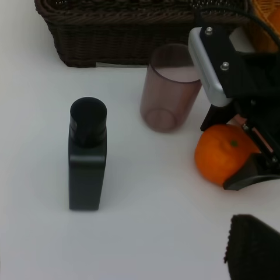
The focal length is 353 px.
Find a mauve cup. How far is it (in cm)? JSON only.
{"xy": [169, 94], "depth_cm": 39.9}
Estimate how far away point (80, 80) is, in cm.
52.1
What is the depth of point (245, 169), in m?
0.359
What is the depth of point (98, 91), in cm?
50.9
